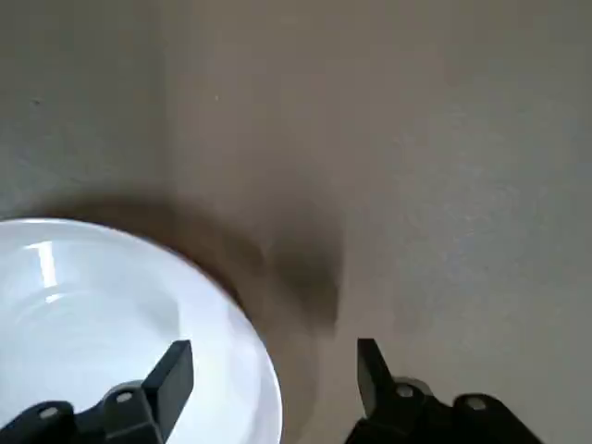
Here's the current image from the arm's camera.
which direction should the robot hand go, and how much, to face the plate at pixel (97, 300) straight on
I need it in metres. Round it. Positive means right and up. [-0.09, +0.02]
